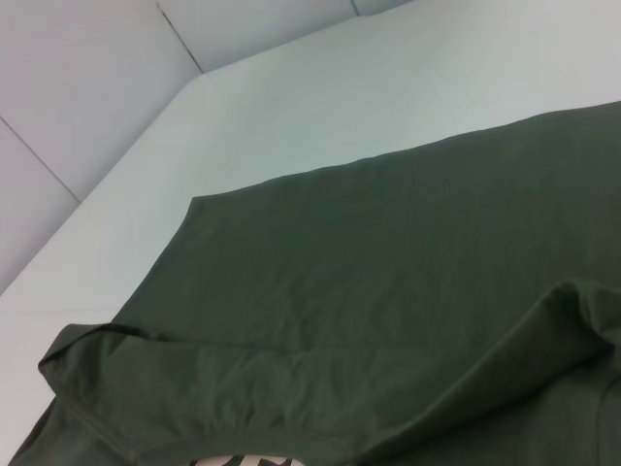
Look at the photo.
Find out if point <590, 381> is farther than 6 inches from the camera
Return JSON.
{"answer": true}
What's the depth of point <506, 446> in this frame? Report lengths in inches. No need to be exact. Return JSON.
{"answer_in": 12}
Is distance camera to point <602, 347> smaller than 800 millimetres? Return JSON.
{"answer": true}
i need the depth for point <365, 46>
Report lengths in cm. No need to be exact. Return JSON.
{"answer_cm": 84}
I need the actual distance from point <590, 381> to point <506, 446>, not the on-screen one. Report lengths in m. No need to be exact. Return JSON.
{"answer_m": 0.05}
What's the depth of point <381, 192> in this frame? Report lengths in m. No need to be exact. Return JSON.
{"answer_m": 0.54}
